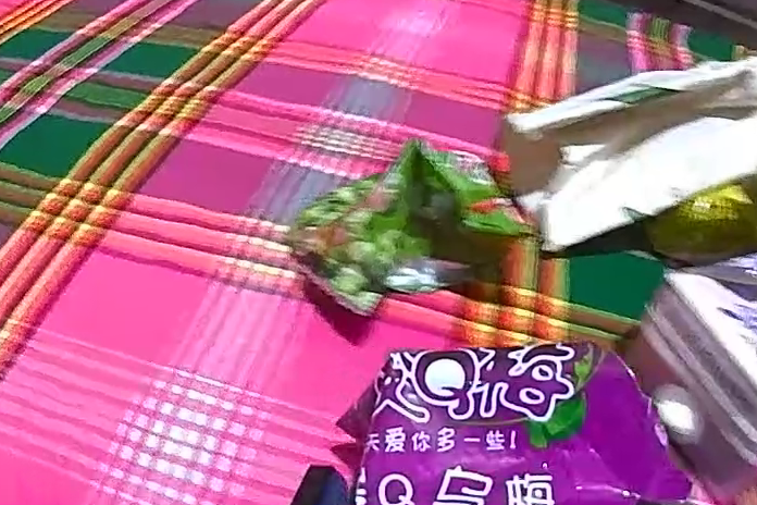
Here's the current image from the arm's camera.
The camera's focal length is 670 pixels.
the depth move for the green wrapper located at x=422, y=226 to reach the purple plum wrapper located at x=507, y=467, relative to the camera, is closer
Horizontal centring requires the purple plum wrapper located at x=507, y=467 to move toward the left.
The answer for where the purple plum wrapper located at x=507, y=467 is vertically in the image relative to the green wrapper located at x=422, y=226 is down.
